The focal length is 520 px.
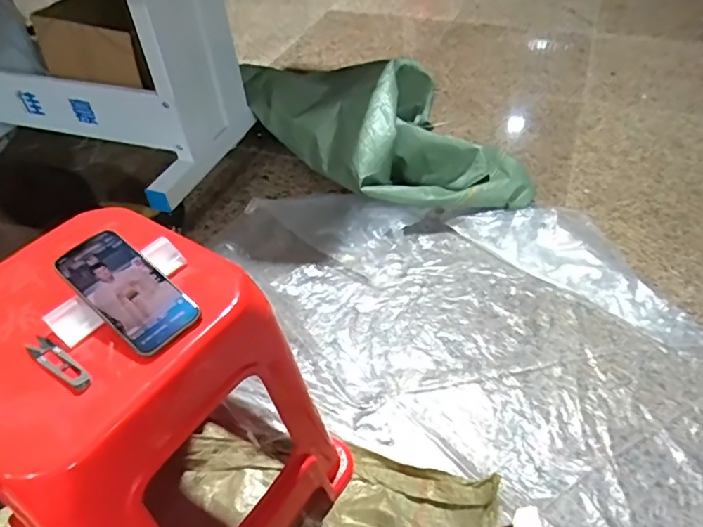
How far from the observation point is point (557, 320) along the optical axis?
1.185 meters

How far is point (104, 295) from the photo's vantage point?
1.800 ft

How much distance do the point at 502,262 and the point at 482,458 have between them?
526 millimetres

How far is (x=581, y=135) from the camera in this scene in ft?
5.706

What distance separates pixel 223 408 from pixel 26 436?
0.584m

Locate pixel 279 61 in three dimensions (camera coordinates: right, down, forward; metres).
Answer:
(-0.310, -0.869, 2.257)

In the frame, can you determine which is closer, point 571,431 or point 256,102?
point 571,431

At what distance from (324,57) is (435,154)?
3.559ft

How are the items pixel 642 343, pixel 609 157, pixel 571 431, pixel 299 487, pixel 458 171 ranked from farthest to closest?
1. pixel 609 157
2. pixel 458 171
3. pixel 642 343
4. pixel 571 431
5. pixel 299 487

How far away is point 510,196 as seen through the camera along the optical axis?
137.0 centimetres

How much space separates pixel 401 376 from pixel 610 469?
40.8 centimetres

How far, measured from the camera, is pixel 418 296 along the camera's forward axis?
1.235m

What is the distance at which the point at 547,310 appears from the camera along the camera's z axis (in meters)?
1.203

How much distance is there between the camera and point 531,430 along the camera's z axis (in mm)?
988

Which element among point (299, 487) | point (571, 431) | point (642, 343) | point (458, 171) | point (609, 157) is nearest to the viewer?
point (299, 487)

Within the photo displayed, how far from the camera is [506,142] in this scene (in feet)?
5.544

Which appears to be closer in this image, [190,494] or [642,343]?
[190,494]

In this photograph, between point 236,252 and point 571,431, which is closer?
point 571,431

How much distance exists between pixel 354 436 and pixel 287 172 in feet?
3.000

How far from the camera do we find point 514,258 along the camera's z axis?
51.70 inches

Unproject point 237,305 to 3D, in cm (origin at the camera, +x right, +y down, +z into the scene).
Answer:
(-12.9, 4.7, 59.4)

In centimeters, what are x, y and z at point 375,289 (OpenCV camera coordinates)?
(5.9, 6.2, 126.9)

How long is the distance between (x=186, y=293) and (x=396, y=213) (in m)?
0.849
